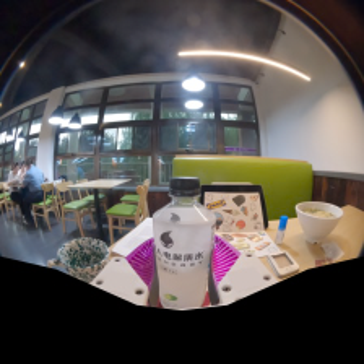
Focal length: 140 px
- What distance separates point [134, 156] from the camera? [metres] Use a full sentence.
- From where the picture was taken, point [134, 156] is about 2.918 metres away.
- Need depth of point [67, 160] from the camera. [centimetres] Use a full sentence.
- The camera sees point [67, 160] at a depth of 268.1 centimetres.
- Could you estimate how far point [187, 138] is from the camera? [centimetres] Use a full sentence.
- Looking through the camera, point [187, 138] is about 290.3 centimetres away.
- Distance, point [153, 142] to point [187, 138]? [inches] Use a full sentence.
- The distance of point [153, 142] from point [187, 138] is about 28.5 inches.
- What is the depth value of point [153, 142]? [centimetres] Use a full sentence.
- From where the picture was taken, point [153, 142] is about 289.2 centimetres away.
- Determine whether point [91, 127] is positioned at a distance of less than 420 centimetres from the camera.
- Yes.
